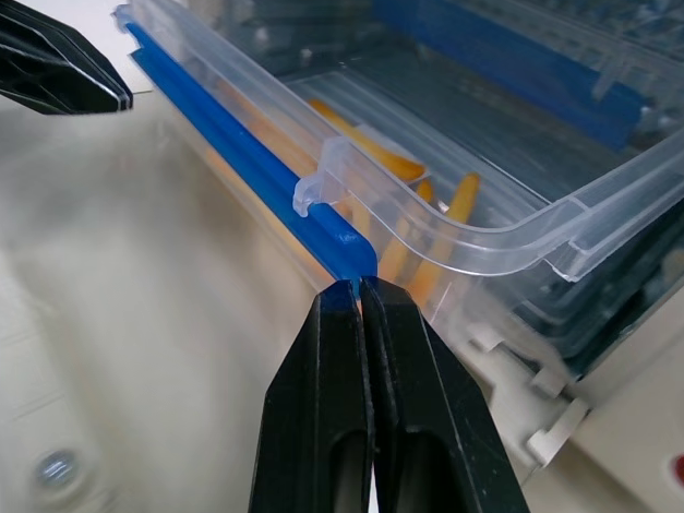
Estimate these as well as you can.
What's the straight distance from pixel (143, 180) over to pixel (523, 439)?
Options: 11.2 cm | 23.0 cm
Answer:
23.0 cm
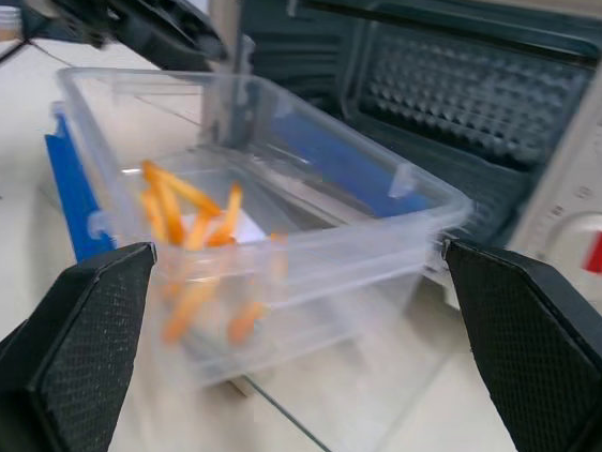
What's the straight distance from pixel (588, 226) over to pixel (477, 102)?
Options: 62.1 cm | 29.6 cm | 130.1 cm | 14.1 cm
Answer:
14.1 cm
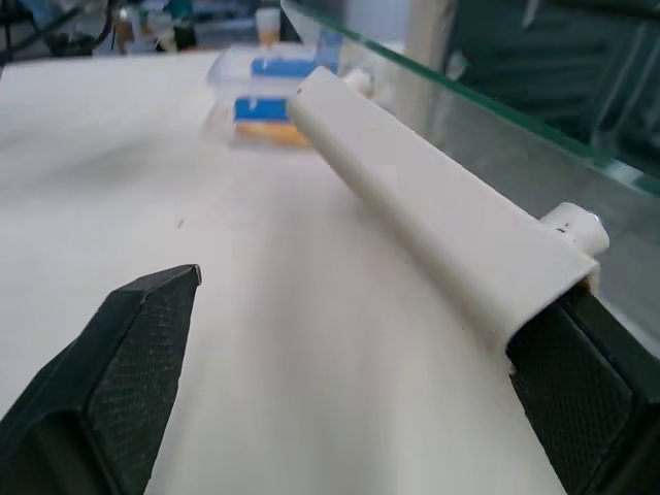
What's the straight distance from pixel (221, 151) over to pixel (143, 287)?
Options: 16.7 cm | 33.9 cm
Answer:
33.9 cm
